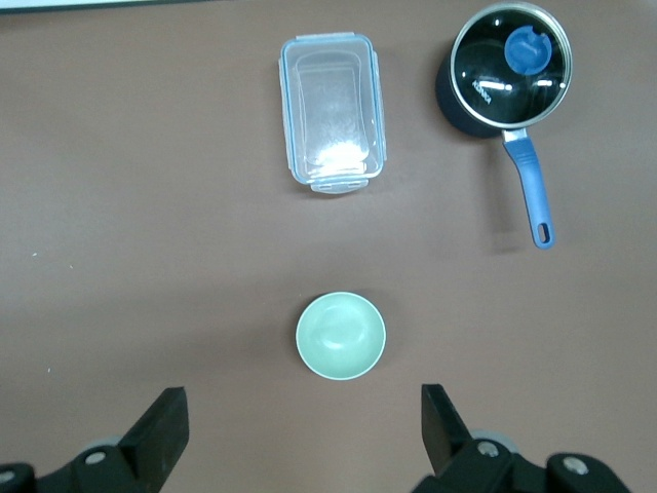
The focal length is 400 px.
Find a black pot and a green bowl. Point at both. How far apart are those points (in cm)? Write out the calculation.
Black pot: pixel (505, 71), depth ≈ 57.0 cm
Green bowl: pixel (341, 337), depth ≈ 64.1 cm
Offset in the image plane ≈ 46.4 cm
Depth offset = 64.1 - 57.0 = 7.1 cm
Total distance = √(offset in the image plane² + depth offset²) = √(46.4² + 7.1²) = 46.9 cm
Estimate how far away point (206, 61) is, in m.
0.615
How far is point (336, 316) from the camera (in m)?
0.639
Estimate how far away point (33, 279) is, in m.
0.623
